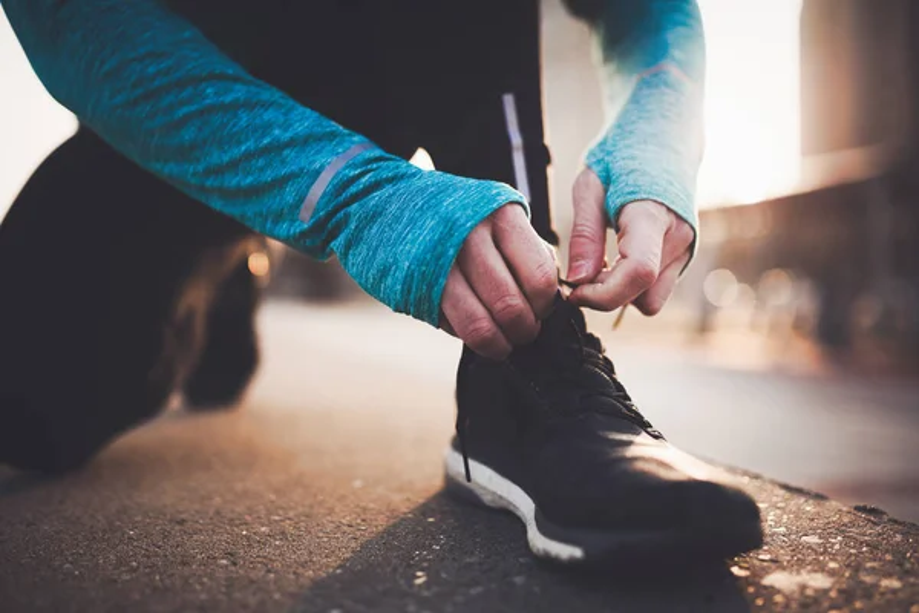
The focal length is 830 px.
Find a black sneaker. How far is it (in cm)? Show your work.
Pixel: (587, 460)
Edges: (458, 374), (731, 555)
Size in the image = sqrt((731 - 458)**2 + (555 - 374)**2) = 328 px
Real size ~ 21.0 cm
Distance from the camera = focal length * real size / size in the image = 830 * 21.0 / 328 = 53.1 cm
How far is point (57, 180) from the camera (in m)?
0.750
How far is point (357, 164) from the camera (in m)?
0.521
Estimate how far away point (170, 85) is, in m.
0.547
